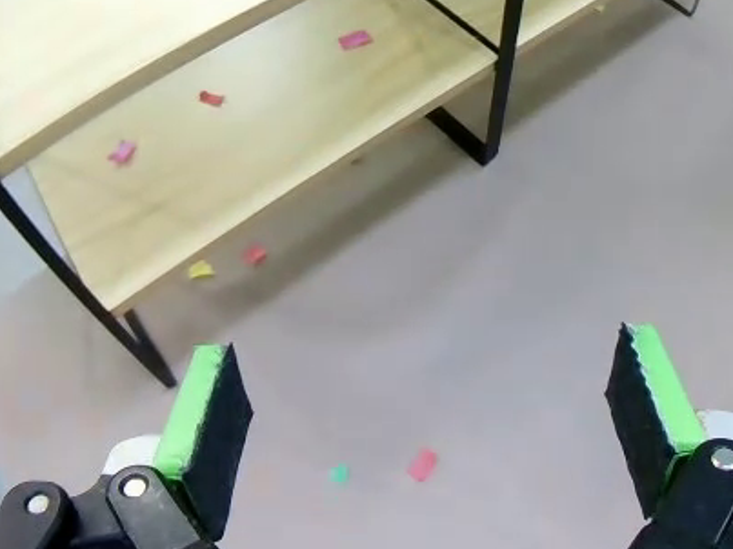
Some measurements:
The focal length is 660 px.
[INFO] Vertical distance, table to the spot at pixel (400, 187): 0.000 meters
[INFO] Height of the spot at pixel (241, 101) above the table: 0.162 meters
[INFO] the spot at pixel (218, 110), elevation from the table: 0.163 meters
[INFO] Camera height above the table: 0.581 meters
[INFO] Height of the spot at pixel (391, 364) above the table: 0.000 meters
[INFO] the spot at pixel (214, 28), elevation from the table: 0.339 meters
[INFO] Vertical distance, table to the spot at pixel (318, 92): 0.162 meters
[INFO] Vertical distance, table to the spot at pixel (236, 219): 0.162 meters
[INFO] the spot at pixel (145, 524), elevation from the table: 0.485 meters
